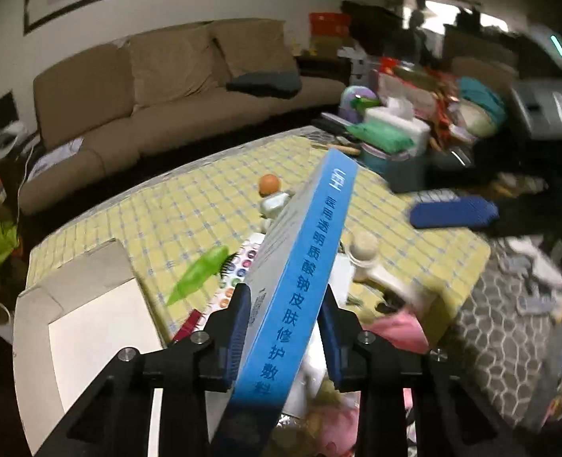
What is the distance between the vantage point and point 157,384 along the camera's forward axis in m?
0.062

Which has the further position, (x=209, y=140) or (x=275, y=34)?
(x=275, y=34)

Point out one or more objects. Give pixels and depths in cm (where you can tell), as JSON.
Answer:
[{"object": "brown sofa", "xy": [157, 93], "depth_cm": 105.9}, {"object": "white brush", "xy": [367, 252], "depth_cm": 26.3}, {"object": "colour-dot card", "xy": [240, 268]}, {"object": "yellow checked table", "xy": [188, 212], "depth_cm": 39.7}, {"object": "tissue box", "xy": [399, 121], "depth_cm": 50.6}, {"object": "green comb", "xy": [198, 276], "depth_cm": 29.2}]

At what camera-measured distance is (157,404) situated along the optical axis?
0.174 m

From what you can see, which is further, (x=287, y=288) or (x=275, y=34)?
(x=275, y=34)

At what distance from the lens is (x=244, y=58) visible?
1283mm

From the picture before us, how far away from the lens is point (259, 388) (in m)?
0.075

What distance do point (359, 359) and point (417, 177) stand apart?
0.243ft

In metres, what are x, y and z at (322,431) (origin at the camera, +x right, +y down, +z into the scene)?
(0.036, 0.179, 0.159)

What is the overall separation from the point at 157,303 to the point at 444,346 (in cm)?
35.1

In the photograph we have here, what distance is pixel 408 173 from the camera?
3.61 inches

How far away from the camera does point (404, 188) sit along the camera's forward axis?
0.301ft

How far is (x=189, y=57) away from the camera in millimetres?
1081

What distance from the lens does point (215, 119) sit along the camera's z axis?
0.929m

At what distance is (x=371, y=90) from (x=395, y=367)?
2.694ft

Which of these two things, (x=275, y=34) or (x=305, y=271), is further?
(x=275, y=34)

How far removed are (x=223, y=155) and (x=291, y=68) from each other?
52.15 inches

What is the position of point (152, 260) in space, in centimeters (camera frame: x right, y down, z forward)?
(-18.4, 4.6, 31.6)
